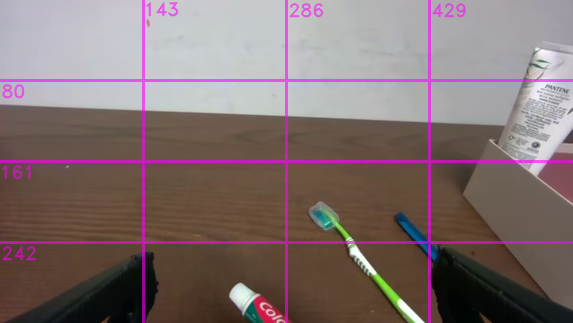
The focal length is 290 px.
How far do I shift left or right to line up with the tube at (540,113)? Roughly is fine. About 28 centimetres to the right.
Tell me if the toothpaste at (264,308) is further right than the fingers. no
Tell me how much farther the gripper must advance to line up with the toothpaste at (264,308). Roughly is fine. Roughly 9 centimetres.
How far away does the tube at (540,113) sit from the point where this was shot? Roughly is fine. That's 32 centimetres.
